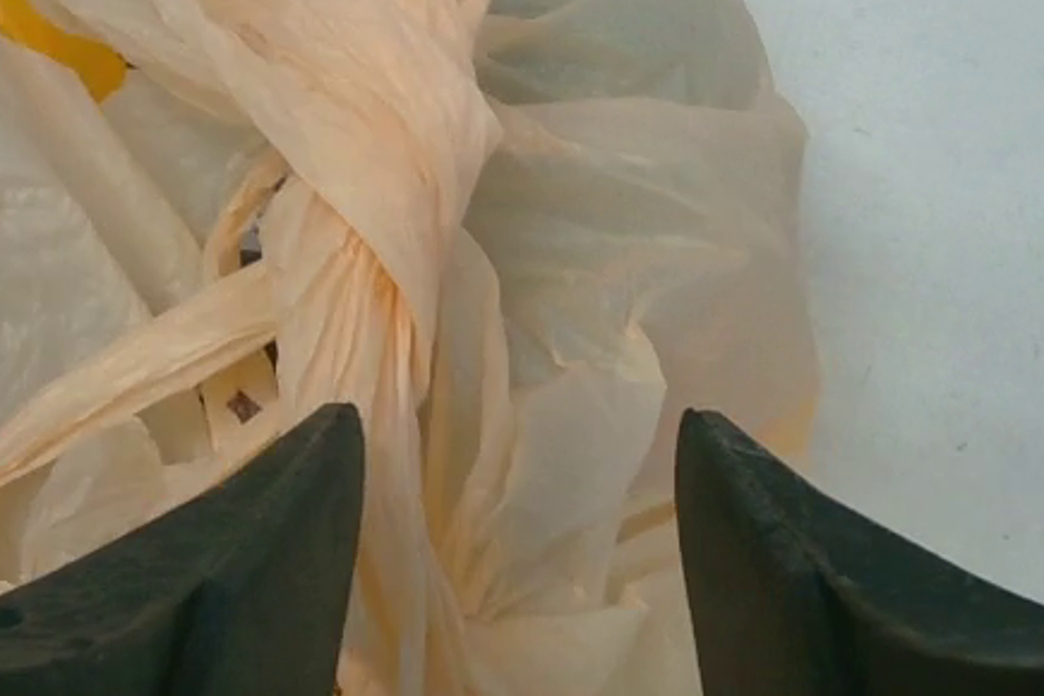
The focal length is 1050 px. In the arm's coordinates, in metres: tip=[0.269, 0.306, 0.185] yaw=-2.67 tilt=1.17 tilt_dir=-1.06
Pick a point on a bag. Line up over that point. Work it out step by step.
Bag: pixel (337, 37)
Where the gripper would land: (533, 459)
Gap right in the picture ≈ -0.028 m
Gap up in the picture ≈ 0.061 m
Picture right, in the arm's axes = (cos(yaw), sin(yaw)) = (cos(-2.67), sin(-2.67)) = (-0.891, -0.454)
Picture up, in the arm's axes = (-sin(yaw), cos(yaw)) = (0.454, -0.891)
Move = gap right × picture right + gap up × picture up = -0.028 × (-0.891, -0.454) + 0.061 × (0.454, -0.891) = (0.053, -0.042) m
Target = tip + move = (0.269, 0.306) + (0.053, -0.042) = (0.322, 0.264) m
Length of the move = √(0.053² + (-0.042)²) = 0.068 m
Lined up before the move (within 0.02 m)? 0.068 ≥ 0.02, so no
